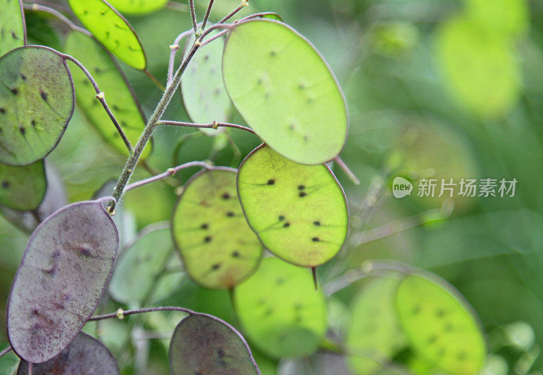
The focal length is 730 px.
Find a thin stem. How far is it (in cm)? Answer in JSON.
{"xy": [155, 120], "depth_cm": 19.5}
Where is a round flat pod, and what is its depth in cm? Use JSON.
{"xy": [61, 279], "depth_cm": 18.0}
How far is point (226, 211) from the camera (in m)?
0.234
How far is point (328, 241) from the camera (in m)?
0.206
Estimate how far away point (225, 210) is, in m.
0.233
